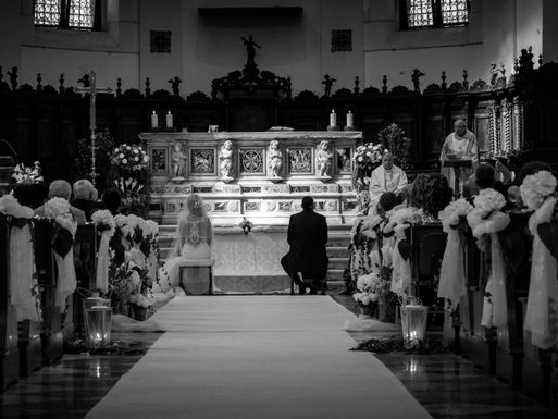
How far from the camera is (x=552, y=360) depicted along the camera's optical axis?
7.09 m

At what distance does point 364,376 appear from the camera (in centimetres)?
845

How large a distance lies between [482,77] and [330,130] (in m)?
5.75

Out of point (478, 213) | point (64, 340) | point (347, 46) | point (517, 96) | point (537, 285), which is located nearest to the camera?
point (537, 285)

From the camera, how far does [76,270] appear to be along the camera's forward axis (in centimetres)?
1144

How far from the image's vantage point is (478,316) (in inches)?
368

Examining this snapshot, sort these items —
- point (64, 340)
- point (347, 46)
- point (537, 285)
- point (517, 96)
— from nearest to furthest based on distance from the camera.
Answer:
point (537, 285)
point (64, 340)
point (517, 96)
point (347, 46)

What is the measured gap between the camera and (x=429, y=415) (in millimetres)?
6717

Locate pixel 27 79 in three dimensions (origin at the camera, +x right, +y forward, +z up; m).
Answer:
(-5.39, 26.60, 2.78)

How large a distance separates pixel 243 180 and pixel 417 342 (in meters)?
12.0

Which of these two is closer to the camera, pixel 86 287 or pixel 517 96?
pixel 86 287

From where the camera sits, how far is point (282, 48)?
28041 mm

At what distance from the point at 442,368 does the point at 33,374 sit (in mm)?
2937

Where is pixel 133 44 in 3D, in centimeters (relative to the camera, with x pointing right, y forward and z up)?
(-325, 2766, 369)

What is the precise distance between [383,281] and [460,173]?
3.07 m

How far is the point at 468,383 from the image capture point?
322 inches

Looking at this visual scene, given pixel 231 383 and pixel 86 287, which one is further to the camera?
pixel 86 287

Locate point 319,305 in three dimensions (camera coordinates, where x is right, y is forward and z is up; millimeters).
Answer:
(509, 15761, -1211)

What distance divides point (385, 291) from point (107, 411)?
5.96 metres

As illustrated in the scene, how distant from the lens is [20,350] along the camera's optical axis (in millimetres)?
8653

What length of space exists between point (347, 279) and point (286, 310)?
375 centimetres

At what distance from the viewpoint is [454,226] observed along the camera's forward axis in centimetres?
955

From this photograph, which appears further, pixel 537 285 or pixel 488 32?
pixel 488 32
